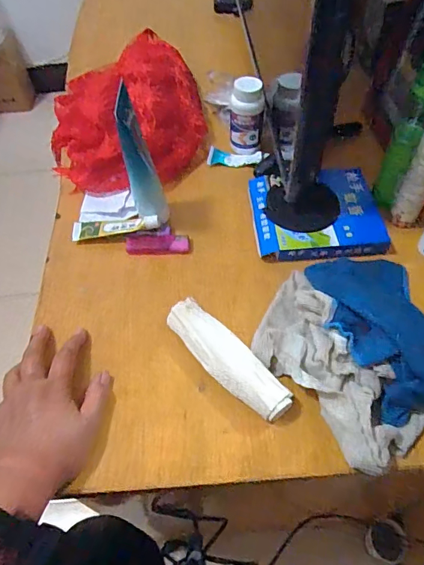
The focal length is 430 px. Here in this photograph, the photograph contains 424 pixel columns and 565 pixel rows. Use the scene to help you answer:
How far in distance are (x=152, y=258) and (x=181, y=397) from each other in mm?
185

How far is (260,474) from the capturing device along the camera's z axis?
39.7 cm

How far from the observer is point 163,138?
614mm

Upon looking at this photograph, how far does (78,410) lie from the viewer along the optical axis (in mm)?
417

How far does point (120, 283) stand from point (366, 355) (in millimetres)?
293

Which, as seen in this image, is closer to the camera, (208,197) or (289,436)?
(289,436)

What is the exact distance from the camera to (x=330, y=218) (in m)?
0.55

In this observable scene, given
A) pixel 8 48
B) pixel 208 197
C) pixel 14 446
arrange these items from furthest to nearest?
1. pixel 8 48
2. pixel 208 197
3. pixel 14 446

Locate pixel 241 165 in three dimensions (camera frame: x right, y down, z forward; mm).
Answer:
(45, -176, 645)

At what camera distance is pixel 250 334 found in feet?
1.56

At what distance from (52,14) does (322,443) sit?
1.97 m

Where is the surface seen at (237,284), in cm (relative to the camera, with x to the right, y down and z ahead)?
(3.1, 0.3, 51.8)

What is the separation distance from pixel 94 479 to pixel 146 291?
0.21 metres

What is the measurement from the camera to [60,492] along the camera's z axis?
0.38m

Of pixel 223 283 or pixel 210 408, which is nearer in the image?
pixel 210 408

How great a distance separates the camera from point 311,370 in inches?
17.34

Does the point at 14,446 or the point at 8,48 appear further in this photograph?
the point at 8,48

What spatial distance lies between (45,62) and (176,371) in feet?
6.13

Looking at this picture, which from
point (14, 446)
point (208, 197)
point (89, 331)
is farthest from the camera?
point (208, 197)

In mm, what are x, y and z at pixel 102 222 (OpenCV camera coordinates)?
(-145, -79, 568)

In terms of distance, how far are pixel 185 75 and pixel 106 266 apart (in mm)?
365

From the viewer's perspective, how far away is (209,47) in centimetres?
83.2

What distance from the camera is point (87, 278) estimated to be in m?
0.53
